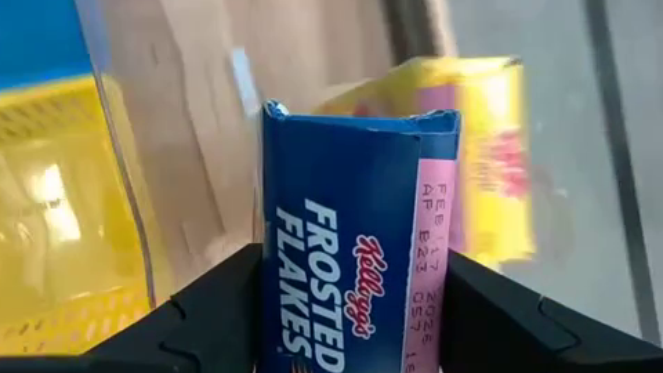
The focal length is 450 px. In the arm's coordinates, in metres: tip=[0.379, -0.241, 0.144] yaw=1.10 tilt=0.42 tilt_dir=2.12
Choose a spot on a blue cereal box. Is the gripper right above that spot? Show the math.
Blue cereal box: pixel (358, 171)
Spot straight below the gripper: (350, 267)
Error right in the image ≈ -0.011 m
Error up in the image ≈ 0.021 m
Image right, in the arm's axes = (cos(yaw), sin(yaw)) = (cos(1.10), sin(1.10)) = (0.454, 0.891)
Image up, in the arm's axes = (-sin(yaw), cos(yaw)) = (-0.891, 0.454)
Move = error right · image right + error up · image up = -0.011 · (0.454, 0.891) + 0.021 · (-0.891, 0.454) = (-0.024, 0.000) m
Goal = tip + move = (0.379, -0.241) + (-0.024, 0.000) = (0.355, -0.241) m
Distance to move = √((-0.024)² + 0.000²) = 0.024 m
Lined up (within 0.02 m)? 0.024 ≥ 0.02, so no
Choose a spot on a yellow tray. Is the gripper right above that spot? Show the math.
Yellow tray: pixel (8, 275)
Spot straight below the gripper: (350, 267)
Error right in the image ≈ -0.130 m
Error up in the image ≈ -0.025 m
Image right, in the arm's axes = (cos(yaw), sin(yaw)) = (cos(1.10), sin(1.10)) = (0.454, 0.891)
Image up, in the arm's axes = (-sin(yaw), cos(yaw)) = (-0.891, 0.454)
Move = error right · image right + error up · image up = -0.130 · (0.454, 0.891) + (-0.025) · (-0.891, 0.454) = (-0.037, -0.127) m
Goal = tip + move = (0.379, -0.241) + (-0.037, -0.127) = (0.342, -0.368) m
Distance to move = √((-0.037)² + (-0.127)²) = 0.132 m
Lined up (within 0.02 m)? 0.132 ≥ 0.02, so no
